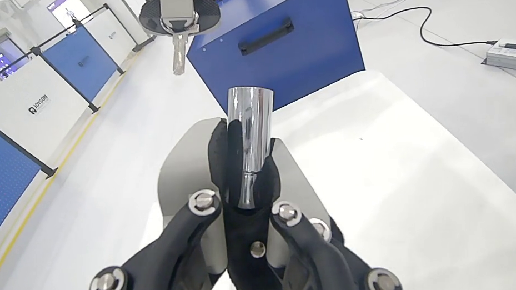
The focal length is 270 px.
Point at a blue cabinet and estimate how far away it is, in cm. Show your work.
Location: (286, 31)
Edge pixels: (197, 71), (347, 3)
Span in pixels = sqrt((347 - 197)^2 + (71 - 3)^2) = 165 px
Real span ≈ 40.1 cm
Depth = focal length * real span / span in pixels = 270 * 40.1 / 165 = 65.6 cm
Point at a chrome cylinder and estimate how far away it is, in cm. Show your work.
Location: (250, 120)
Edge pixels: (248, 207), (251, 86)
Span in pixels = sqrt((251 - 248)^2 + (207 - 86)^2) = 121 px
Real span ≈ 5.0 cm
Depth = focal length * real span / span in pixels = 270 * 5.0 / 121 = 11.2 cm
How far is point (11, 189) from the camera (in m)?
2.659
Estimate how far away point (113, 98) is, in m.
4.336
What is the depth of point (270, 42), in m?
0.642
